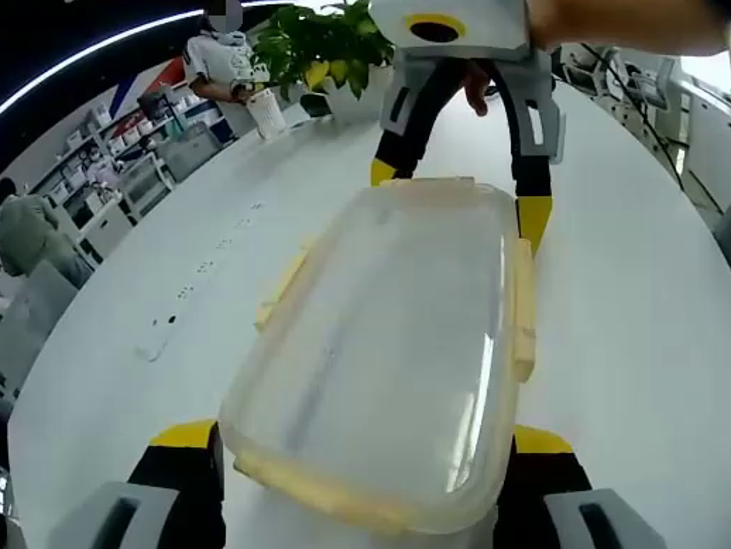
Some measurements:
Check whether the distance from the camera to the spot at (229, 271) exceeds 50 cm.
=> No
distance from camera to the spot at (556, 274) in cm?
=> The spot at (556, 274) sits about 19.0 cm away.
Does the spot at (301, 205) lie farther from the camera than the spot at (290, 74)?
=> No
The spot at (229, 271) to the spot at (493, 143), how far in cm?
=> Estimated: 38.9 cm.
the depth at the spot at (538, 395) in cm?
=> Maybe 13.6 cm.
